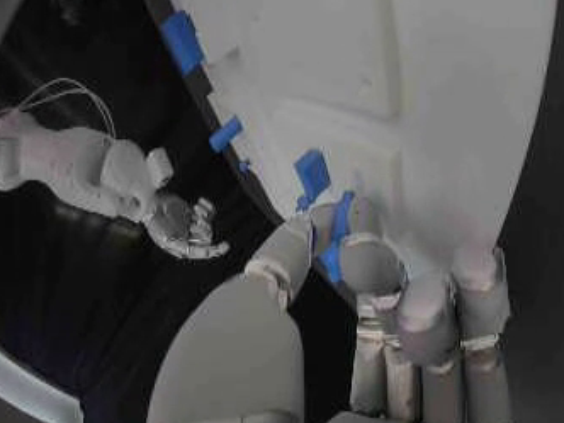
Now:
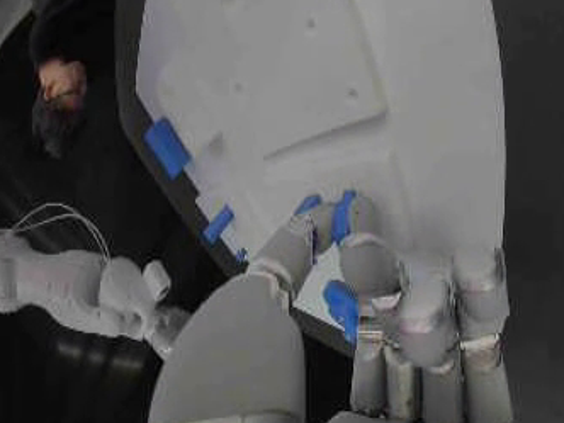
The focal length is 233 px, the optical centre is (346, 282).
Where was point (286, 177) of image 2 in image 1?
[294, 122]
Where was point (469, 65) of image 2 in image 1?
[501, 114]
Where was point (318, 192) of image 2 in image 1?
[324, 154]
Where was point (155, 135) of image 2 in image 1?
[173, 25]
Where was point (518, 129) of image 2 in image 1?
[531, 199]
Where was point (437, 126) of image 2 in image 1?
[449, 152]
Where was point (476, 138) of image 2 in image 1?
[485, 184]
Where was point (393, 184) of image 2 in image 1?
[392, 183]
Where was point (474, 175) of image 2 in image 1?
[473, 214]
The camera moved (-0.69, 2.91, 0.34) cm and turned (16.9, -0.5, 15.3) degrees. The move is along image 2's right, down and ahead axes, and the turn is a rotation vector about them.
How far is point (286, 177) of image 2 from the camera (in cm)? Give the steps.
Same point in image 1: (294, 122)
Lens distortion: too large to triangulate
Depth ≈ 15.4 cm
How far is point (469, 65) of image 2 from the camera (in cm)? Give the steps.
Same point in image 1: (501, 114)
Lens distortion: too large to triangulate
Depth ≈ 6.5 cm
